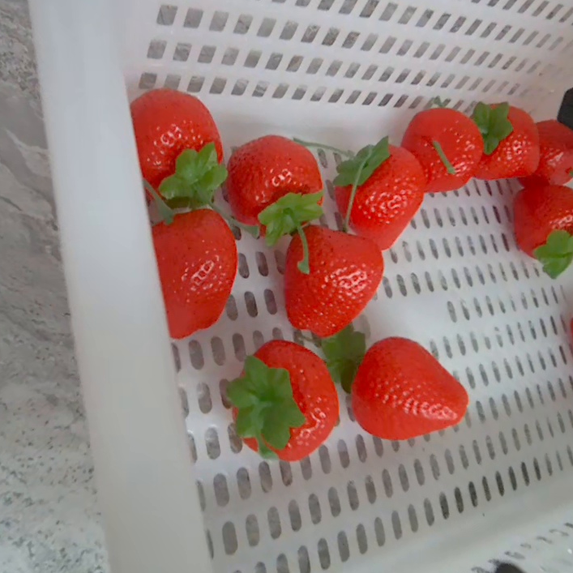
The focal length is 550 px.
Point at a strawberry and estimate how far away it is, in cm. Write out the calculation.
Location: (331, 282)
Opposite edges: (313, 333), (343, 232)
Apparent size = sqrt((343 - 313)^2 + (333 - 232)^2) = 105 px
Actual size ≈ 3.9 cm
Distance = focal length * actual size / apparent size = 550 * 3.9 / 105 = 20.4 cm
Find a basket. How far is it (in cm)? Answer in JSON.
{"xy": [84, 208], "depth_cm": 10.3}
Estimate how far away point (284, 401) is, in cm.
18.1
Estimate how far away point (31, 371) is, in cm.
18.9
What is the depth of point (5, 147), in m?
0.206
